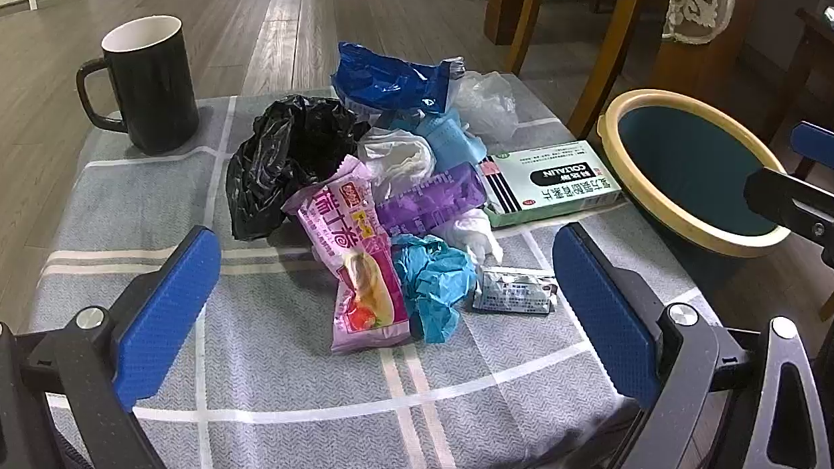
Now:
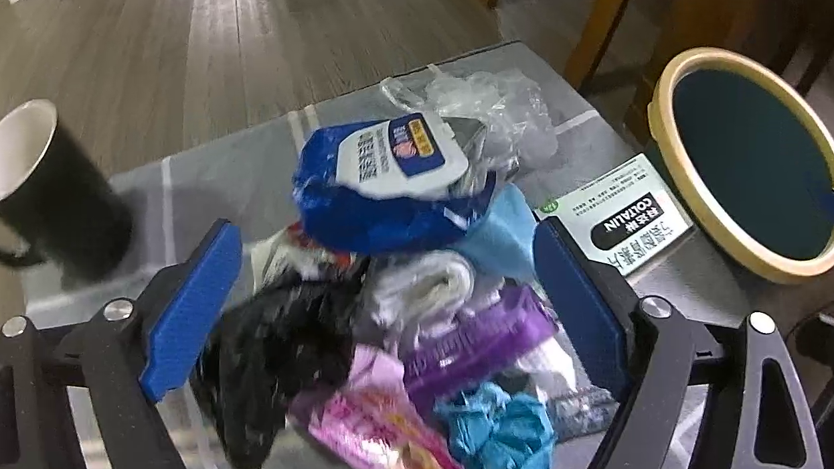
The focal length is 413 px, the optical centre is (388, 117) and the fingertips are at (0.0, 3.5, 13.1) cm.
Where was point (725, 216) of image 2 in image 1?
[654, 189]
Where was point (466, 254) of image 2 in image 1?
[430, 144]
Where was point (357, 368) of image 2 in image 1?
[342, 171]
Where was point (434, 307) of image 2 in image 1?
[403, 171]
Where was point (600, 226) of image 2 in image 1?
[538, 172]
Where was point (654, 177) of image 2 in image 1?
[591, 155]
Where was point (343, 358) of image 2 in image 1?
[334, 161]
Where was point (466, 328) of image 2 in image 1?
[422, 185]
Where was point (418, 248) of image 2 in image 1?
[397, 105]
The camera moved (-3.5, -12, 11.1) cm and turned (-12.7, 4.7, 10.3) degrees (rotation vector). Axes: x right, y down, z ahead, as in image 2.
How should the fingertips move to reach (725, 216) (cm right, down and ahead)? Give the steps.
Same point in image 1: (654, 189)
Lens distortion: too large to triangulate
Depth ≈ 21.0 cm
Right of the camera ≈ 23.6 cm
Down from the camera ≈ 6.9 cm
From the fingertips = (right, down, depth) − fingertips = (23.6, 6.9, 21.0) − (0.0, 3.5, 13.1) = (23.6, 3.4, 7.9) cm
Between the fingers? no
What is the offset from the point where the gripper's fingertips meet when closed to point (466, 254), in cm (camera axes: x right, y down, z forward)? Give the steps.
Same point in image 1: (430, 144)
Lens distortion: small
With the camera's turn undone = (430, 144) rotated by (12.7, -4.7, -10.3) degrees = (392, 47)
Parallax in y = 47 − 254 = -207 px
Pixels from centre = 47 − 117 = -70 px
Depth = (focal length × move down − pixels from centre × move ahead) ÷ parallax = (413 × (-12) − (-70) × 11.1) ÷ (-207) = (-4956 − (-777)) ÷ (-207) = -4179 ÷ (-207) = 20.2 cm
Right of the camera ≈ 4.1 cm
Down from the camera ≈ 7.1 cm
From the fingertips = (right, down, depth) − fingertips = (4.1, 7.1, 20.2) − (0.0, 3.5, 13.1) = (4.1, 3.6, 7.1) cm
Between the fingers? no
